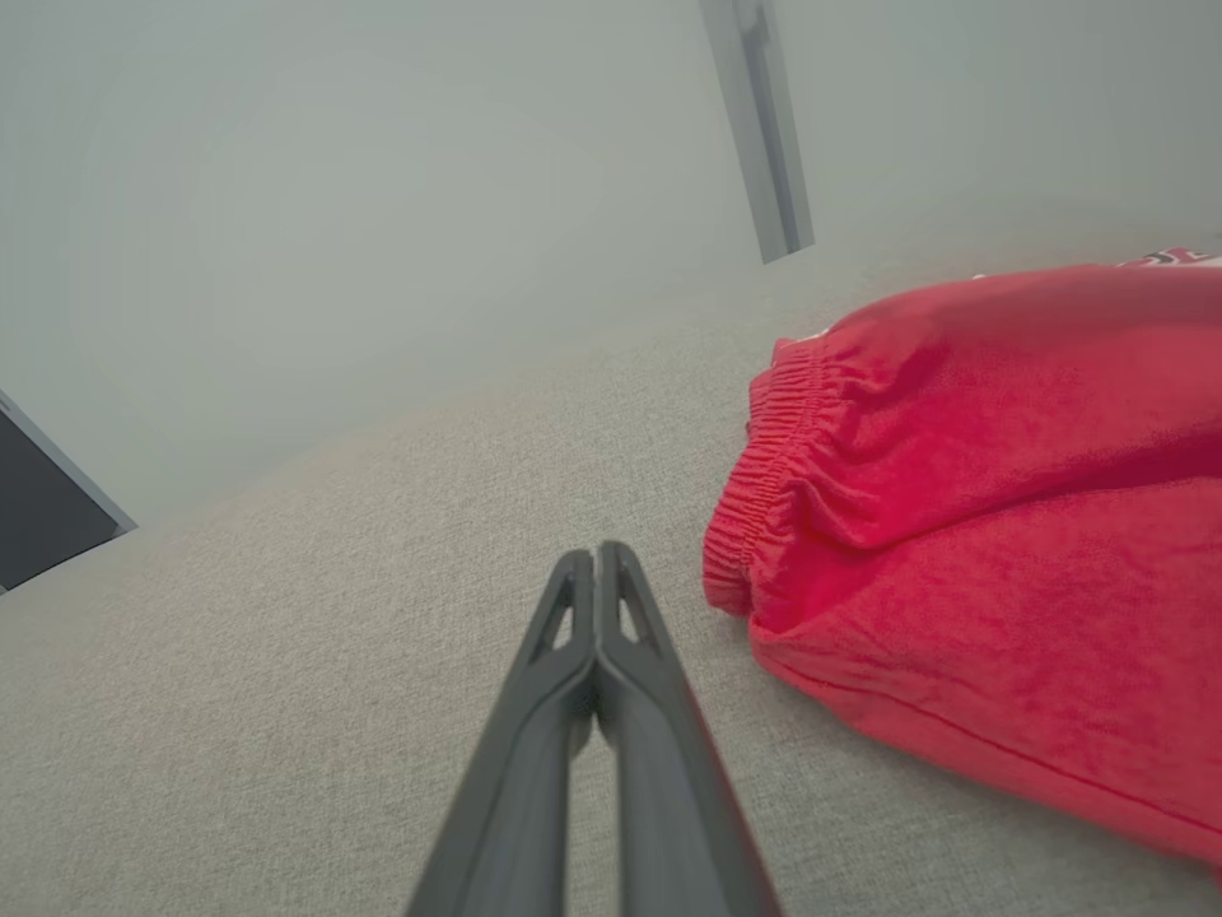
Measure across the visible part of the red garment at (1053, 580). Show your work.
True span ≈ 13.1 cm
Edge pixels: (1053, 270), (1053, 805)
Span in pixels = 805 - 270 = 535 px
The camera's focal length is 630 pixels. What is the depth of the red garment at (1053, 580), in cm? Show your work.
Depth = focal length × true span / span in pixels = 630 × 13.1 / 535 = 15.4 cm
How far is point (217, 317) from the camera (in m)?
0.74
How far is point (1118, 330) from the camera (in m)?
0.16
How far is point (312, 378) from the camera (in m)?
0.79
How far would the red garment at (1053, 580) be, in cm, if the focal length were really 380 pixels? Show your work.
Depth = focal length × true span / span in pixels = 380 × 13.1 / 535 = 9.3 cm
